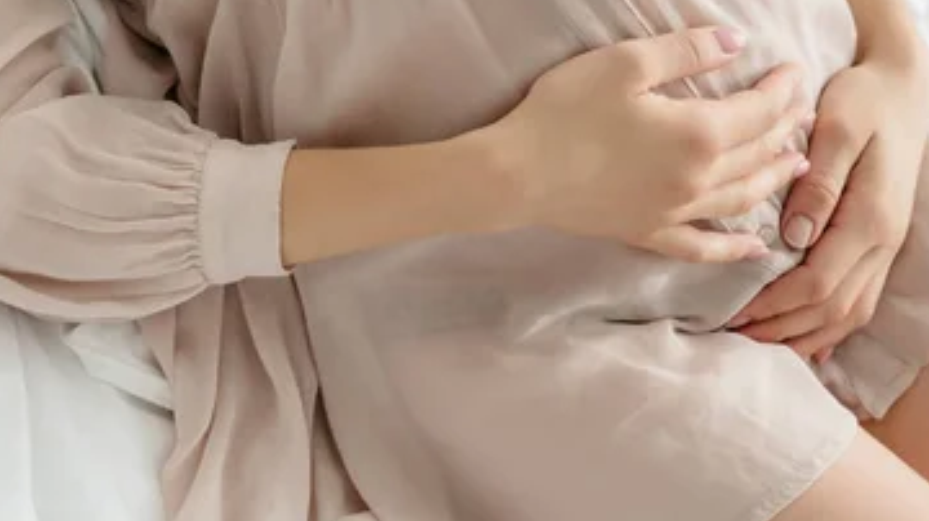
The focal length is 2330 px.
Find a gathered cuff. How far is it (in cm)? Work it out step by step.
Position in the image: (241, 210)
Edge pixels: (236, 279), (249, 145)
Span in pixels = √((249 − 236)² + (279 − 145)²) = 135 px
Actual span ≈ 7.5 cm
Distance from the camera = focal length × actual span / span in pixels = 2330 × 7.5 / 135 = 129.4 cm
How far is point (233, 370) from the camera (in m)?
1.378
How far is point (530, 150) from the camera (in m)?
1.278
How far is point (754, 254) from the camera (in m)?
1.308
